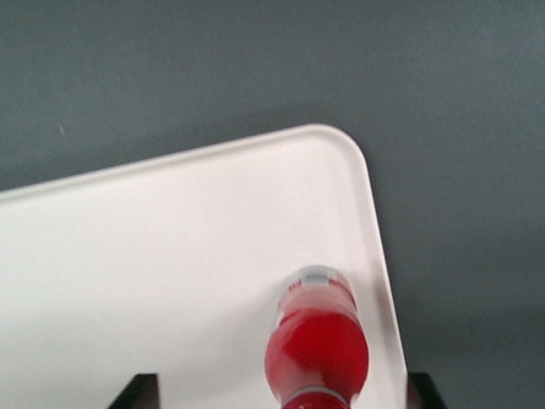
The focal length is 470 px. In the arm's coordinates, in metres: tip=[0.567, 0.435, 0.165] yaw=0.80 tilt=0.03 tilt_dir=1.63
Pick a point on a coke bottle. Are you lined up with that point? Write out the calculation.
Coke bottle: at (317, 359)
Going straight down, the gripper lands at: (283, 332)
Error right in the picture ≈ 0.015 m
Error up in the picture ≈ -0.005 m
Picture right, in the arm's axes = (cos(yaw), sin(yaw)) = (cos(0.80), sin(0.80)) = (0.697, 0.717)
Picture up, in the arm's axes = (-sin(yaw), cos(yaw)) = (-0.717, 0.697)
Move = error right · picture right + error up · picture up = 0.015 · (0.697, 0.717) + (-0.005) · (-0.717, 0.697) = (0.014, 0.007) m
Goal = tip + move = (0.567, 0.435) + (0.014, 0.007) = (0.581, 0.442) m
Distance to move = √(0.014² + 0.007²) = 0.016 m
Lined up (within 0.02 m)? 0.016 < 0.02, so yes
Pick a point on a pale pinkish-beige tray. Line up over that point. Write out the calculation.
Pale pinkish-beige tray: at (93, 273)
Going straight down, the gripper lands at: (283, 332)
Error right in the picture ≈ -0.128 m
Error up in the picture ≈ 0.007 m
Picture right, in the arm's axes = (cos(yaw), sin(yaw)) = (cos(0.80), sin(0.80)) = (0.697, 0.717)
Picture up, in the arm's axes = (-sin(yaw), cos(yaw)) = (-0.717, 0.697)
Move = error right · picture right + error up · picture up = -0.128 · (0.697, 0.717) + 0.007 · (-0.717, 0.697) = (-0.094, -0.087) m
Goal = tip + move = (0.567, 0.435) + (-0.094, -0.087) = (0.473, 0.348) m
Distance to move = √((-0.094)² + (-0.087)²) = 0.128 m
Lined up already (within 0.02 m)? 0.128 ≥ 0.02, so no
